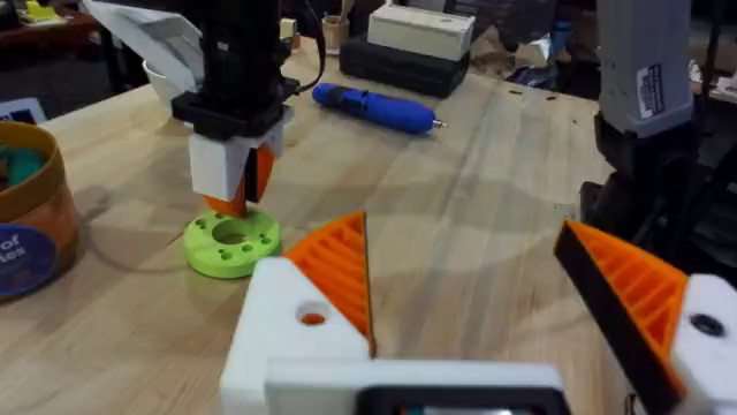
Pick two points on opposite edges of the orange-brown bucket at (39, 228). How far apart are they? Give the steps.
Actual size ≈ 13.5 cm
Edges: (39, 128), (39, 285)
Apparent size = 285 − 128 = 157 px
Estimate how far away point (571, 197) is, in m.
0.547
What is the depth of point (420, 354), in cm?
33.1
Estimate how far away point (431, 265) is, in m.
0.415
